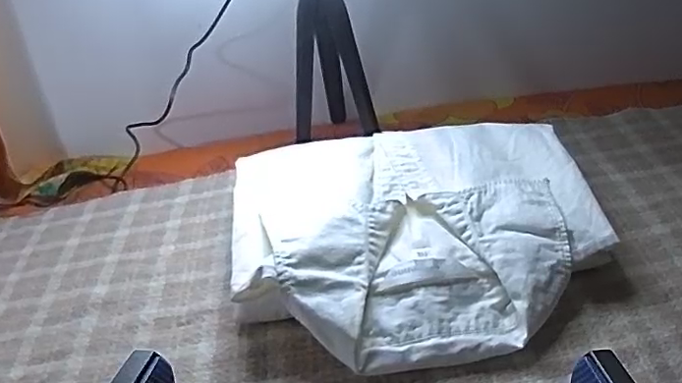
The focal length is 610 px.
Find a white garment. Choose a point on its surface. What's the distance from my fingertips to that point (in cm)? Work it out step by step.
Where the fingertips would meet: pixel (376, 361), depth ≈ 12.9 cm
White garment: pixel (435, 245), depth ≈ 37.2 cm
Forward = object depth - fingertip depth = 37.2 - 12.9 = 24.3 cm
Right of the fingertips ≈ 3.9 cm
Down from the fingertips ≈ -0.6 cm
Distance = sqrt(forward^2 + right^2 + down^2) = sqrt(24.3^2 + 3.9^2 + (-0.6)^2) = 24.6 cm
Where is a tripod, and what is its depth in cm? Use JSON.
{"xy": [321, 10], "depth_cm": 49.5}
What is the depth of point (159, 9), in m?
0.534
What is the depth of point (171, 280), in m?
0.424
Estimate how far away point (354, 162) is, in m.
0.441
